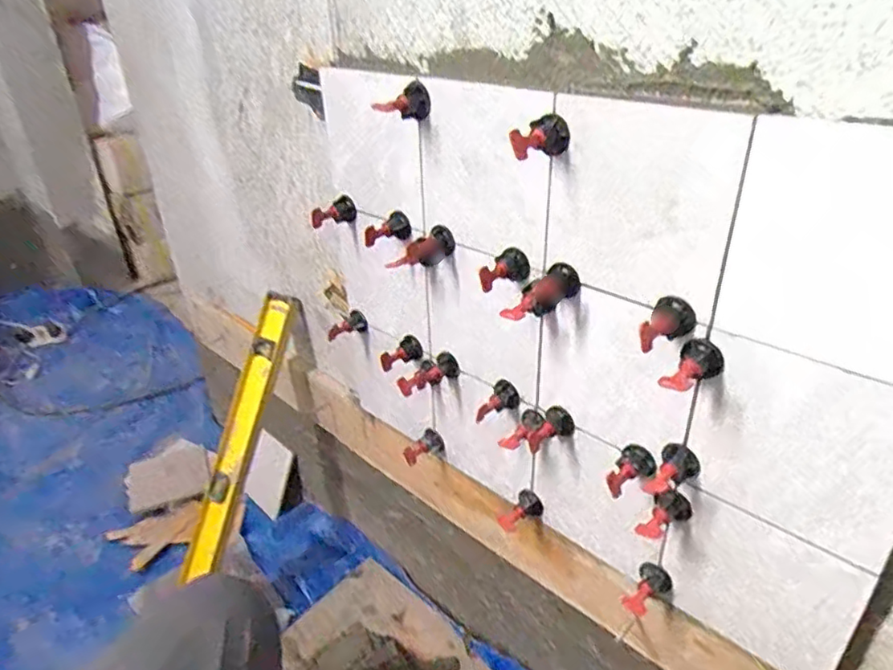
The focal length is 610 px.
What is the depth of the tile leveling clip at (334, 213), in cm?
68.6
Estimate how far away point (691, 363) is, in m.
0.43
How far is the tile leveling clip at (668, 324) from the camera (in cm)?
45.0
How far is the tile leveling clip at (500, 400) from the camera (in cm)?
61.6
